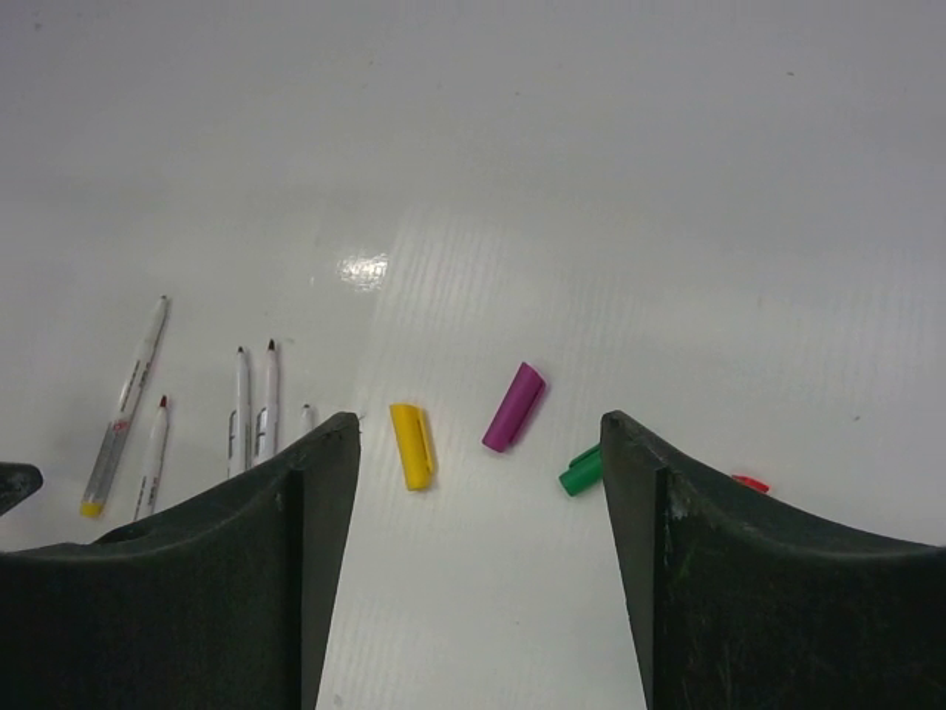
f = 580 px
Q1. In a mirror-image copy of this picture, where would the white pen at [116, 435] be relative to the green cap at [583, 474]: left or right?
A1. right

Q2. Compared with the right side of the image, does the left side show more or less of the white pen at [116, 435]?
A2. more

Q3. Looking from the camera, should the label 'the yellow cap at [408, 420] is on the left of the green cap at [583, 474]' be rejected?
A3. no

